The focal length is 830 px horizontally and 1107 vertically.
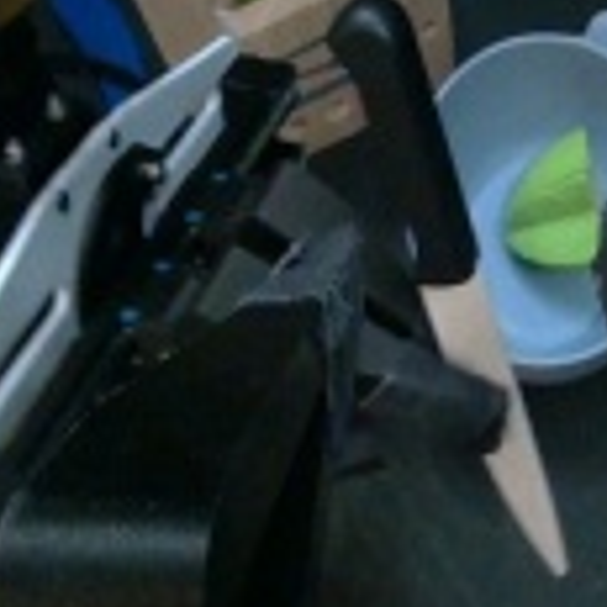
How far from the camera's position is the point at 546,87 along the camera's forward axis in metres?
0.40

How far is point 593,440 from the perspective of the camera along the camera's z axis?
0.38 metres

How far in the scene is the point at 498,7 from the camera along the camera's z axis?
1.534 feet

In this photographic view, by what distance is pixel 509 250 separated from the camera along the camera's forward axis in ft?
1.34

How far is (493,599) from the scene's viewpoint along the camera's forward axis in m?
0.37

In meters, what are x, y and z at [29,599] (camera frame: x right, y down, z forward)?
(-0.024, 0.019, 0.081)

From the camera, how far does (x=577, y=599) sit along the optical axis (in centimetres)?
36.0

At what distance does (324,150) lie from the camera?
18.41 inches

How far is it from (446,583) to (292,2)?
20.7cm

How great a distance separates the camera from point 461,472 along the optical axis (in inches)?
15.35

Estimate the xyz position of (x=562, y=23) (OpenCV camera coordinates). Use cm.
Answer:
(14.8, -12.0, 45.3)

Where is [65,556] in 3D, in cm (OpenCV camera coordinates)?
(-2.1, 1.7, 8.1)

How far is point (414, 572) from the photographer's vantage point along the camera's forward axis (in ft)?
1.25
